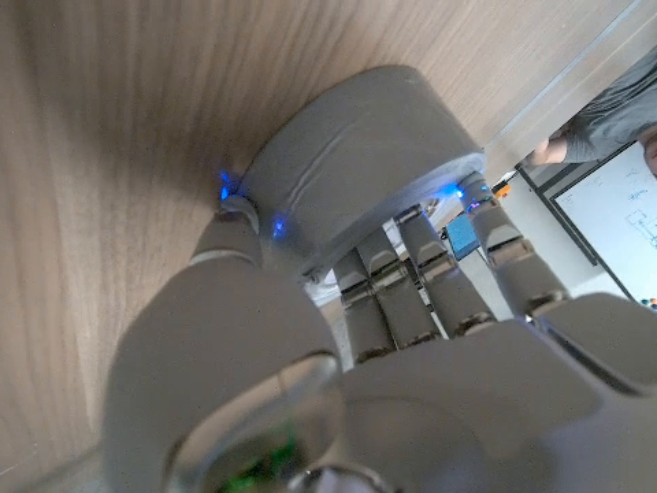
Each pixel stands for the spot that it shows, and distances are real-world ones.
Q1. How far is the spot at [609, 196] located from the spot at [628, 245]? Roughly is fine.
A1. 0.26 m.

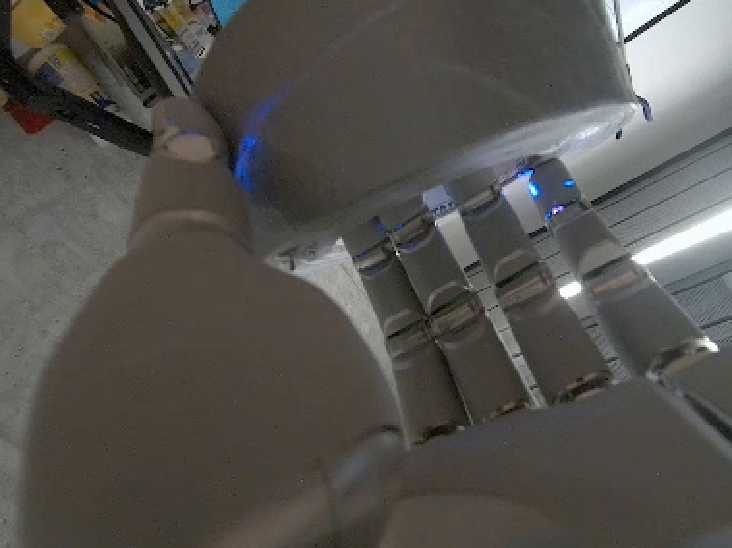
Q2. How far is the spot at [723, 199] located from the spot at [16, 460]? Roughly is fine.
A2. 2.41 m.

